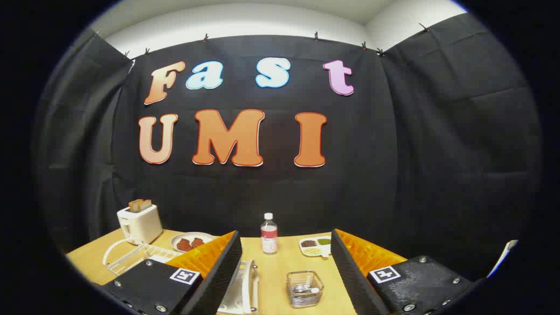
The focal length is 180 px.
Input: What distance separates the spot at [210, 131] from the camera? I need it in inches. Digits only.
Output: 31.6
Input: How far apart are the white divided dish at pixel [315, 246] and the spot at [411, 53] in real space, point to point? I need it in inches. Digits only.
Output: 50.9
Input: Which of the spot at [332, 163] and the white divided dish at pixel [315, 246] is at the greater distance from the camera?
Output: spot at [332, 163]
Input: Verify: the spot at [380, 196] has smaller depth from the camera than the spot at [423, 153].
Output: no
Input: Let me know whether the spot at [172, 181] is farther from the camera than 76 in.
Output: no
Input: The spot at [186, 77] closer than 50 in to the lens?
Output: yes
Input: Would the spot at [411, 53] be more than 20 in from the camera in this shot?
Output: yes
